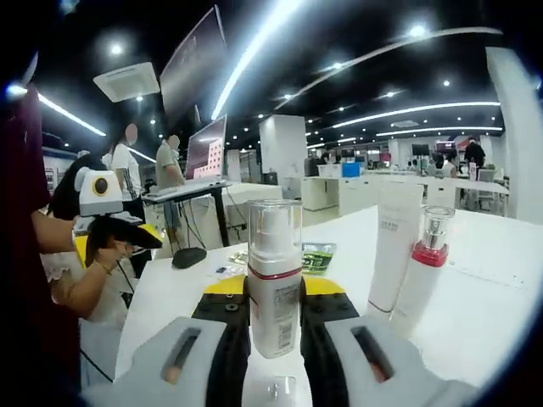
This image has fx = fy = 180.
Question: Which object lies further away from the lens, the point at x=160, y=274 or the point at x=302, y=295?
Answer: The point at x=160, y=274 is deeper.

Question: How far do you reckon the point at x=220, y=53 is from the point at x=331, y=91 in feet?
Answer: Around 13.1 feet, point to point.

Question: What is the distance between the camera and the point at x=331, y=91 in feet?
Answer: The point at x=331, y=91 sits about 11.5 feet away.

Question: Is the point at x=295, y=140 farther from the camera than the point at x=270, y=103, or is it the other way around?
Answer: I think the point at x=295, y=140.

